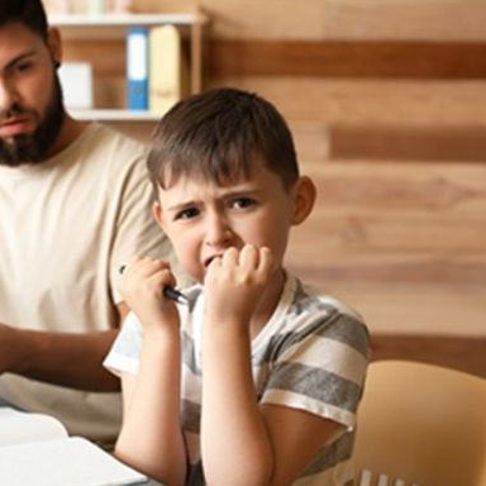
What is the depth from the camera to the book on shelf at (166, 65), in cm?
457.4
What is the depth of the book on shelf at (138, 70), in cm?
462.1
